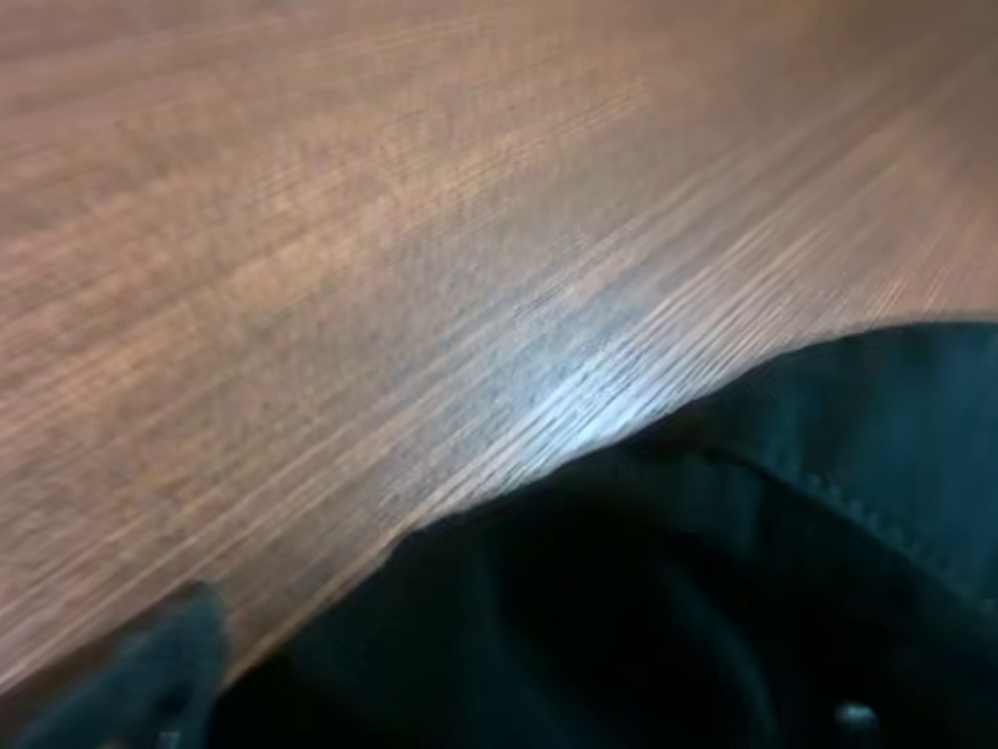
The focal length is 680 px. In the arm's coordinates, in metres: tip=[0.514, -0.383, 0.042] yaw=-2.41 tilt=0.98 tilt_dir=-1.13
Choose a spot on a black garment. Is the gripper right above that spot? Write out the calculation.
Black garment: at (593, 625)
Spot straight below the gripper: (425, 638)
Error right in the picture ≈ 0.036 m
Error up in the picture ≈ 0.004 m
Picture right, in the arm's axes = (cos(yaw), sin(yaw)) = (cos(-2.41), sin(-2.41)) = (-0.744, -0.668)
Picture up, in the arm's axes = (-sin(yaw), cos(yaw)) = (0.668, -0.744)
Move = error right × picture right + error up × picture up = 0.036 × (-0.744, -0.668) + 0.004 × (0.668, -0.744) = (-0.024, -0.027) m
Target = tip + move = (0.514, -0.383) + (-0.024, -0.027) = (0.490, -0.410) m
Length of the move = √((-0.024)² + (-0.027)²) = 0.036 m
Lined up (within 0.02 m)? 0.036 ≥ 0.02, so no
